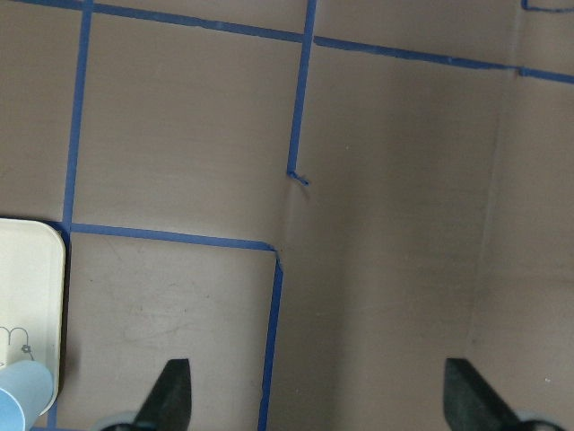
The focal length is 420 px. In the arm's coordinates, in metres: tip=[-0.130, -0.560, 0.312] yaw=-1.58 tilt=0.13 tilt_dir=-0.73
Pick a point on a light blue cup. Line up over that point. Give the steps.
Light blue cup: pixel (27, 383)
Going straight down, the gripper lands at: (278, 263)
Error right in the picture ≈ -0.260 m
Error up in the picture ≈ -0.107 m
Picture right, in the arm's axes = (cos(yaw), sin(yaw)) = (cos(-1.58), sin(-1.58)) = (-0.009, -1.000)
Picture up, in the arm's axes = (-sin(yaw), cos(yaw)) = (1.000, -0.009)
Move = error right * picture right + error up * picture up = -0.260 * (-0.009, -1.000) + (-0.107) * (1.000, -0.009) = (-0.105, 0.261) m
New position = tip + move = (-0.130, -0.560) + (-0.105, 0.261) = (-0.235, -0.299) m
Distance to move = sqrt((-0.105)^2 + 0.261^2) = 0.281 m
Lined up to begin with (within 0.02 m)? 0.281 >= 0.02, so no
